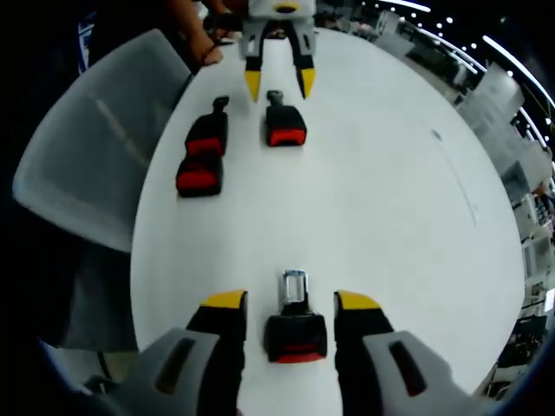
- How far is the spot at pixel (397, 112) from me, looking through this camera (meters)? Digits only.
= 0.329
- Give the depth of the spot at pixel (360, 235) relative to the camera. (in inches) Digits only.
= 7.4
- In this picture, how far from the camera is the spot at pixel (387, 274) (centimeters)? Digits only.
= 17.2
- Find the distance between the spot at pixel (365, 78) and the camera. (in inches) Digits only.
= 15.8
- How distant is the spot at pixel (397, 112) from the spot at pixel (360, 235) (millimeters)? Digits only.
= 356
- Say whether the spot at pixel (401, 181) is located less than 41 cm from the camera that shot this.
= yes
